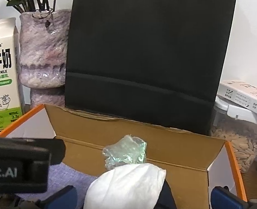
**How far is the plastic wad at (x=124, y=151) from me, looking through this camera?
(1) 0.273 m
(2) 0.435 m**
(1) 0.273 m

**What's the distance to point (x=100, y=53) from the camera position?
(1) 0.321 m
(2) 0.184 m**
(1) 0.321 m

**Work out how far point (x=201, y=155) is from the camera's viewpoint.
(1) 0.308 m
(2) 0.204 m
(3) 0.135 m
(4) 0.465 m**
(1) 0.308 m

